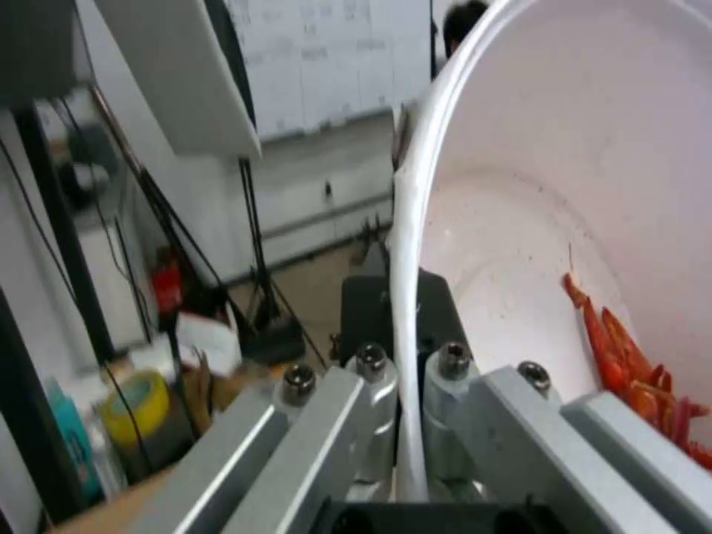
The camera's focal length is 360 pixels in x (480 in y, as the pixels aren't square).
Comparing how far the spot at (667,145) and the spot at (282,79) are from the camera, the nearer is the spot at (667,145).
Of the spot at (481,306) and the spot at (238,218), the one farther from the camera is the spot at (238,218).
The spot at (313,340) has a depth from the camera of 7.1 ft.
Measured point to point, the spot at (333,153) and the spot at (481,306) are 9.1 ft apart.
